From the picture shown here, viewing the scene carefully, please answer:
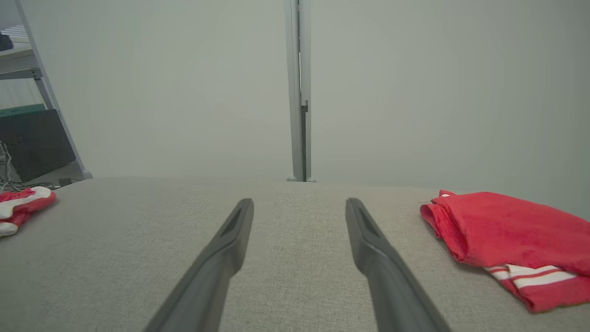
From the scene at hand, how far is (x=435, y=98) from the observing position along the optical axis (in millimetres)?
639

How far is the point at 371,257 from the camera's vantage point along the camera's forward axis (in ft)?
0.250

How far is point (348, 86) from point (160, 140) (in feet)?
2.395

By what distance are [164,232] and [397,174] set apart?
691 millimetres

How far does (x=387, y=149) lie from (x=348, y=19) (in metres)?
0.390

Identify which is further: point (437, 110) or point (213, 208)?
point (437, 110)

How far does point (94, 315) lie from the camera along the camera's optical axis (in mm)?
212

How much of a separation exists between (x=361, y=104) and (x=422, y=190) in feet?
1.194

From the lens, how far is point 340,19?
61.0cm

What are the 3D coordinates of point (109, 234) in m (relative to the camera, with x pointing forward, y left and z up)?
(0.321, 0.268, -0.073)

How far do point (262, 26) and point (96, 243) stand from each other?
678 millimetres

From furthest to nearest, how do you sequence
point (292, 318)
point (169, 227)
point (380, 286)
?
point (169, 227) > point (292, 318) > point (380, 286)

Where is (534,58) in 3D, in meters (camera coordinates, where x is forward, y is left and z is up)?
(0.548, -0.619, 0.325)

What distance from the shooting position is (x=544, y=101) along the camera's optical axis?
578 mm

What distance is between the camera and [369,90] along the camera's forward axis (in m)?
0.667

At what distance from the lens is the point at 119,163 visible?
96.6 centimetres

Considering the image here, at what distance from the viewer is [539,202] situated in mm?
682

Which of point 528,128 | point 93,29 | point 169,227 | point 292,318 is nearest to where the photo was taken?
point 292,318

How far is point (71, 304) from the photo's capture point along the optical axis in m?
0.223

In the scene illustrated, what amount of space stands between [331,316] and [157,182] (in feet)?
1.602

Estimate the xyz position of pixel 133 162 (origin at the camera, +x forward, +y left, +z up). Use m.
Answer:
(0.953, 0.685, 0.093)

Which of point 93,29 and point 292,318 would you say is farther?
point 93,29

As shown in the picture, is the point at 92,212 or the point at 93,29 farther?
the point at 93,29
